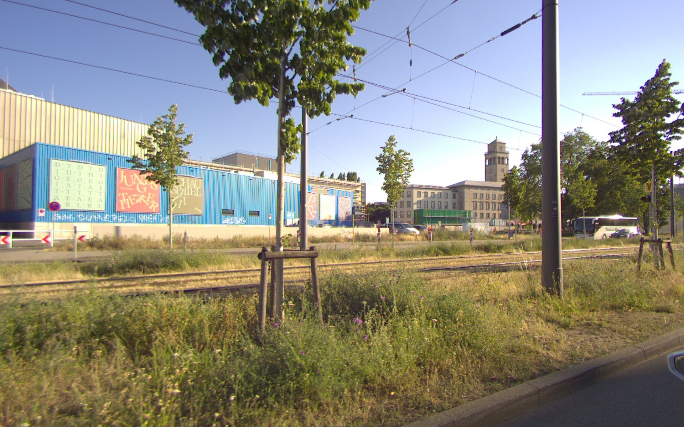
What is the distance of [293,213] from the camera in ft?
185

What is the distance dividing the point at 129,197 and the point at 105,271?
29642 millimetres

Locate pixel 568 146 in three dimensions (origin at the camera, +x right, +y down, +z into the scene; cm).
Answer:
(4746, -1427, 7457)

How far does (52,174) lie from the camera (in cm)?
3125

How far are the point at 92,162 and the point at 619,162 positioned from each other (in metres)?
40.1

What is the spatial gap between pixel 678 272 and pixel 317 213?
179ft

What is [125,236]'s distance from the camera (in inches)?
865

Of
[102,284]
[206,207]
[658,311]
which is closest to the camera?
[658,311]

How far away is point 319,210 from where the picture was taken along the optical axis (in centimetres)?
6188

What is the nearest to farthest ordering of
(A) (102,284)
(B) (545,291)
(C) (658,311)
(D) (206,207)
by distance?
1. (C) (658,311)
2. (B) (545,291)
3. (A) (102,284)
4. (D) (206,207)

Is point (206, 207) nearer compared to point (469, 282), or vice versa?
point (469, 282)

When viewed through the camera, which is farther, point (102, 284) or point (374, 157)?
point (374, 157)

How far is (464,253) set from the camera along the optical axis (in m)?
18.3

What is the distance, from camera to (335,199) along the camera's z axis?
65919 mm

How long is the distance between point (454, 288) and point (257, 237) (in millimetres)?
22326

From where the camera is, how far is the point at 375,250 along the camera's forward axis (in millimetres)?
18404

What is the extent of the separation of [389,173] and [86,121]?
2026 inches

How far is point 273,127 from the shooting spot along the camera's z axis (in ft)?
13.5

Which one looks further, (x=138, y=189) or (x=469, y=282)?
(x=138, y=189)

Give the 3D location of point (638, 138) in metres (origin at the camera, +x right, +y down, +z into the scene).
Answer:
(8.69, -2.19, 10.35)

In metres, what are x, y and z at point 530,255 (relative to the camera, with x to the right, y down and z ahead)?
(9.15, 1.86, 17.25)

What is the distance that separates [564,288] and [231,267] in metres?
9.94

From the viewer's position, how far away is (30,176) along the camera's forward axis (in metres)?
30.7
